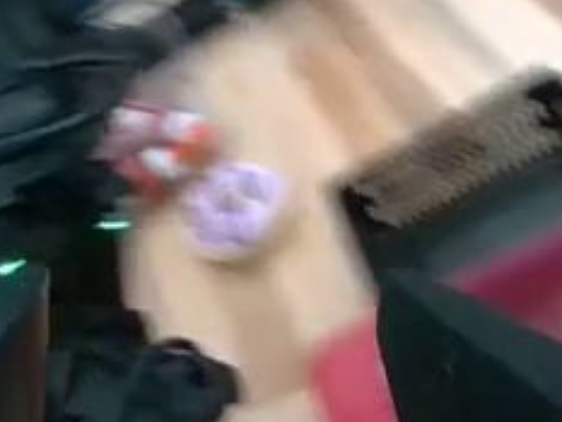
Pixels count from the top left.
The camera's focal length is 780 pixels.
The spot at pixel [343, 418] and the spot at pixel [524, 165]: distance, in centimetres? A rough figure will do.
about 21 cm
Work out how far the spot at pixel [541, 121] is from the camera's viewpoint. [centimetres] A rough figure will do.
about 52 cm
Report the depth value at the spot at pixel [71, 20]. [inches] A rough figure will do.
about 16 in
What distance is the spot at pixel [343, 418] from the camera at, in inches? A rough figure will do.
about 18 in
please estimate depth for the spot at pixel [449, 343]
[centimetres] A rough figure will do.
about 9 cm
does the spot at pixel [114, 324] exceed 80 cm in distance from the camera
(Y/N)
N
